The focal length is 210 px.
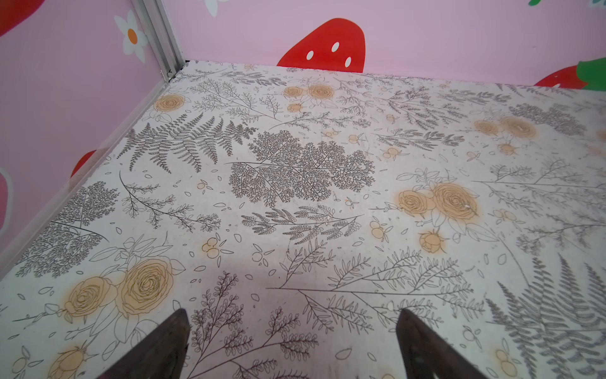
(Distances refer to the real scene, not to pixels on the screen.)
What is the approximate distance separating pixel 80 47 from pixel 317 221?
35.2 cm

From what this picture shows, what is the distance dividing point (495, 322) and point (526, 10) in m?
0.39

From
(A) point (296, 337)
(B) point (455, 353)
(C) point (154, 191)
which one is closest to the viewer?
(B) point (455, 353)

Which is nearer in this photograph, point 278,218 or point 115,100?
point 278,218

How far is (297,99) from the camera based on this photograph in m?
0.30

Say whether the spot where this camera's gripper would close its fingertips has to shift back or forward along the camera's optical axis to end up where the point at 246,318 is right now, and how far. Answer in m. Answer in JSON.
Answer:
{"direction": "forward", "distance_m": 0.055}

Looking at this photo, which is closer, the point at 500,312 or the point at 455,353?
the point at 455,353

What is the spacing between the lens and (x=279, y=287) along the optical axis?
16.1 cm

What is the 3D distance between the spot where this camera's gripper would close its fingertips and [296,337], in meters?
0.06

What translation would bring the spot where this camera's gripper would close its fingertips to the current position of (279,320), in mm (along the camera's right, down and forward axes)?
(-11, 30, 54)

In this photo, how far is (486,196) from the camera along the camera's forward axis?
0.677ft

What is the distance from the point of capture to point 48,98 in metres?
0.23

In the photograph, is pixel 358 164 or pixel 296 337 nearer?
pixel 296 337

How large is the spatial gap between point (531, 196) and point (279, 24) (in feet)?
1.21

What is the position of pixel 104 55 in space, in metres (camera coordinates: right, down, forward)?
(-0.263, -0.181, 0.290)

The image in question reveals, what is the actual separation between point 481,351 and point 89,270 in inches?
11.39

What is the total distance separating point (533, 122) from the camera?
27.1 cm

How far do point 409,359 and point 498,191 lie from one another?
0.21 m

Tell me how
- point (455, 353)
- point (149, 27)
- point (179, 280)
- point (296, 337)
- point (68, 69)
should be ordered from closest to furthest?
point (455, 353), point (296, 337), point (179, 280), point (68, 69), point (149, 27)

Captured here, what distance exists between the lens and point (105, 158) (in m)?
0.24

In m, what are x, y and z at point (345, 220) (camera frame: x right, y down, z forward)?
(0.044, 0.021, 0.192)

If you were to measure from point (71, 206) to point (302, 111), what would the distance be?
0.27 meters

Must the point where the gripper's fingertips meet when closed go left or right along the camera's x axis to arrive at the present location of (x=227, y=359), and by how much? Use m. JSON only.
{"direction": "left", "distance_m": 0.043}

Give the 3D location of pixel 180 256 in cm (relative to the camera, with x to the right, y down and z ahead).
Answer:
(-9.5, 4.6, 17.4)

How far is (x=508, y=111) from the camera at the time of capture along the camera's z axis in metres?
0.28

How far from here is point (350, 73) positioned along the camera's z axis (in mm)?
347

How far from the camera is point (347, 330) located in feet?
0.47
